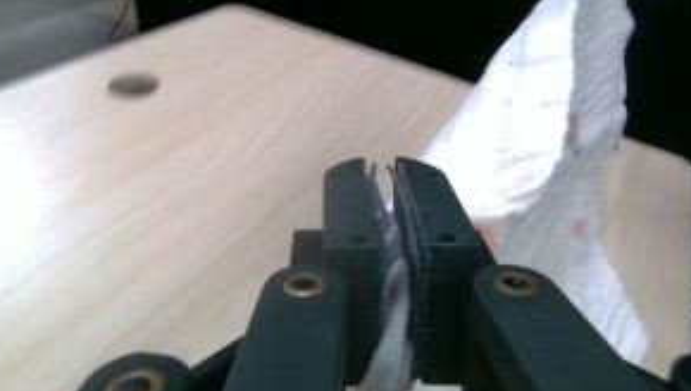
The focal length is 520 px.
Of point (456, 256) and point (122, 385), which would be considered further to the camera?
point (456, 256)

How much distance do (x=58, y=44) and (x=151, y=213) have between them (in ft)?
4.701

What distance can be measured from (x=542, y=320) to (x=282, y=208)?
0.335 meters

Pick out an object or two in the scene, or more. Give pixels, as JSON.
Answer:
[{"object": "cloth", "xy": [539, 134]}]

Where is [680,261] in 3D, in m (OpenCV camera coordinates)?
(0.258, 0.050, 0.406)

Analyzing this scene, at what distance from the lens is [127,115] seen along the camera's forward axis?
46.3cm

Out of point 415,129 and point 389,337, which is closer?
point 389,337

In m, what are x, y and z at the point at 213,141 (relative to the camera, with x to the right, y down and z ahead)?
(-0.116, -0.047, 0.447)

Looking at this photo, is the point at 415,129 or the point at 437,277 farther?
the point at 415,129

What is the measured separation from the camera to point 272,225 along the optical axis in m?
0.376

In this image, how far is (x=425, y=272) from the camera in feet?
0.258

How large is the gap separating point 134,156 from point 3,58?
1268mm

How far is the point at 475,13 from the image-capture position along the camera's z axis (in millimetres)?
961

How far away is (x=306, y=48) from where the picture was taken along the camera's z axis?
0.619m

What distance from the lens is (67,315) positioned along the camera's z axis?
297mm

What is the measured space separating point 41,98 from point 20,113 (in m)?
0.028

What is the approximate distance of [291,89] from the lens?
0.538 m

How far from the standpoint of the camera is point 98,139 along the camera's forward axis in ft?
1.405
